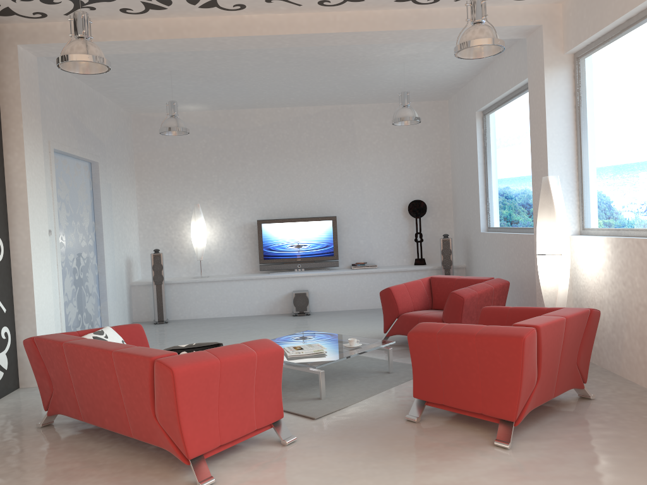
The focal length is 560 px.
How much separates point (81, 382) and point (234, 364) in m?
1.13

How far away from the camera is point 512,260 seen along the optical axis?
23.7ft

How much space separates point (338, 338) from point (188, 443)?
2.60 m

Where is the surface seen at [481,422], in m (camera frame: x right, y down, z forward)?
(1.10, 1.26, 3.91)

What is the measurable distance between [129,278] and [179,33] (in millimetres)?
4793

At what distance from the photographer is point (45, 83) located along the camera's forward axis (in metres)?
6.36

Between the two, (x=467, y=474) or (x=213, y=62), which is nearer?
(x=467, y=474)

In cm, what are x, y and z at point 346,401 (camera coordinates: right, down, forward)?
(18, 128, 449)

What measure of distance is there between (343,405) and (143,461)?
1552mm

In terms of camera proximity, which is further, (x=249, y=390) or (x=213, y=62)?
(x=213, y=62)

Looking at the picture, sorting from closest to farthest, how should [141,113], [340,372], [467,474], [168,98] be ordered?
1. [467,474]
2. [340,372]
3. [168,98]
4. [141,113]

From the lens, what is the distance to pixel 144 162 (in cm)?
966

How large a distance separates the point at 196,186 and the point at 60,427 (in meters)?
5.95

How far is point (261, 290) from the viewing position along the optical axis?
30.2 feet

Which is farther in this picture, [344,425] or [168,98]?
[168,98]

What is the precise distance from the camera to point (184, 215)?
9718mm

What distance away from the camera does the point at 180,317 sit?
9.17 metres

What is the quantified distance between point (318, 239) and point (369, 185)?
1333 mm

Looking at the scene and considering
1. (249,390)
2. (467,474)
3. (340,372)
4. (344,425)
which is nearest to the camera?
(467,474)

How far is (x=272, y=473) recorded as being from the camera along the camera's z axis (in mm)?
3277

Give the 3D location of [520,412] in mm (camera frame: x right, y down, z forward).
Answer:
(1242, 1075, 3537)

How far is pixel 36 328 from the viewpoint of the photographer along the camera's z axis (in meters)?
5.44

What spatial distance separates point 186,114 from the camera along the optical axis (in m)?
9.67
